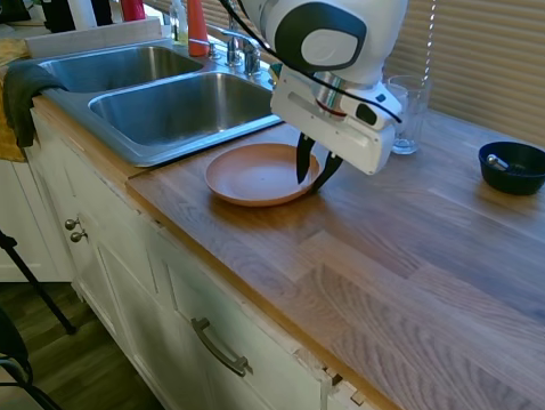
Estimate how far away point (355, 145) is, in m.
0.635
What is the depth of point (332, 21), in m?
0.485
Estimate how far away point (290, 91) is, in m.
0.661
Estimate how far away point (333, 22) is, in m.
0.485
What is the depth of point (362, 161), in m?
0.640
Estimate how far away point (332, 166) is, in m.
0.682
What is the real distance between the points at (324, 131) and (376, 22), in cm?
18.2
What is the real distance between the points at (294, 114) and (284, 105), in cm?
2.1
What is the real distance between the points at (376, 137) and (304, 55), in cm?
15.9
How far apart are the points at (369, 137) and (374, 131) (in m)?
0.018
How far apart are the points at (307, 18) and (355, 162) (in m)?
0.231
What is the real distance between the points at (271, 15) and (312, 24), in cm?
5.1
